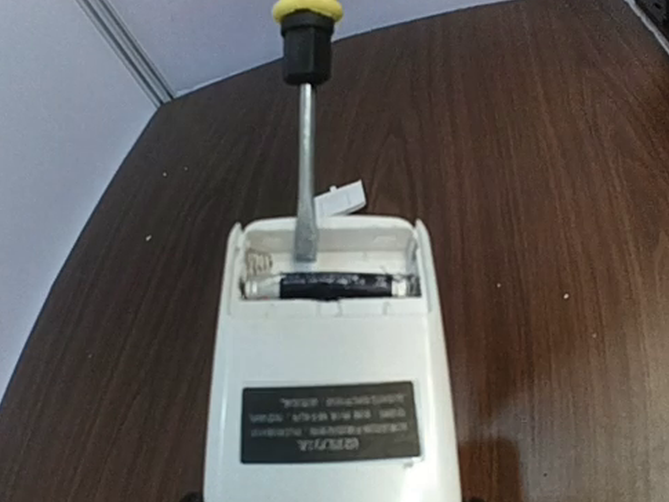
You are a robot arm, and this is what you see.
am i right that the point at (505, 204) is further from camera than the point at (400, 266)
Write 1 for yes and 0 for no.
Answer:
1
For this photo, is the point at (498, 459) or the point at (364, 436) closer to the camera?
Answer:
the point at (364, 436)
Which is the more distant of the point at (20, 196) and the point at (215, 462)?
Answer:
the point at (20, 196)
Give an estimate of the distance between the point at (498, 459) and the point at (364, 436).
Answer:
15.7 cm
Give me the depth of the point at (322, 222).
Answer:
12.6 cm
